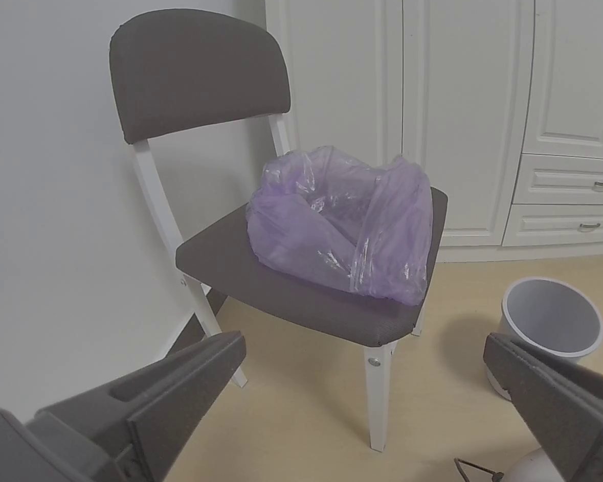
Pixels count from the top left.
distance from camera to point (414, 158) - 740 millimetres
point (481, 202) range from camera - 747 millimetres
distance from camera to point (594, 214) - 617 millimetres
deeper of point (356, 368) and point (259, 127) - point (259, 127)
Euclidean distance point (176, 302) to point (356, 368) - 510 millimetres
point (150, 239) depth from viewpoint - 637 millimetres
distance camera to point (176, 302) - 724 millimetres
